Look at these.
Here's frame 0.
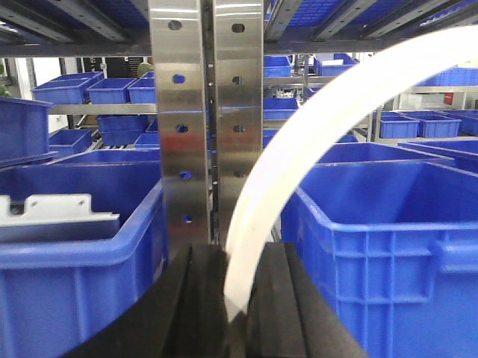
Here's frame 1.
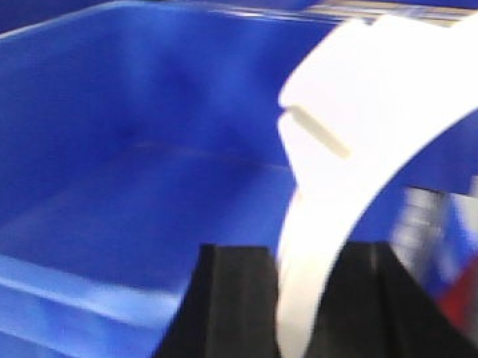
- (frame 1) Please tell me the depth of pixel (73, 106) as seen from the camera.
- Depth: 618mm.
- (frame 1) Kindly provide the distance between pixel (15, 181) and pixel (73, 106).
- Somewhere around 92mm.
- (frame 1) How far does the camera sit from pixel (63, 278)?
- I'd say 258mm.
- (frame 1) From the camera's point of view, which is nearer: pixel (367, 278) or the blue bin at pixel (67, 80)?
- It's pixel (367, 278).
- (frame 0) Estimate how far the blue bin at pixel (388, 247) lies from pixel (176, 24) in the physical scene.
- I'd say 280mm.
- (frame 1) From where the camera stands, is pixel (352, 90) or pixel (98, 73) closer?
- I'd say pixel (352, 90).
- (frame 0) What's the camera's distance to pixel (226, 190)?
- Pixel (226, 190) sits about 403mm away.
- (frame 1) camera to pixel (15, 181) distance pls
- Maybe 566mm.
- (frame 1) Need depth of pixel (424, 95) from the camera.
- It's 101mm away.
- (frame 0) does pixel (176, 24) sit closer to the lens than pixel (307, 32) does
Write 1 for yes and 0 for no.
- 1
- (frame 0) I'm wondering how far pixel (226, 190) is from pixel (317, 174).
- I get 391mm.
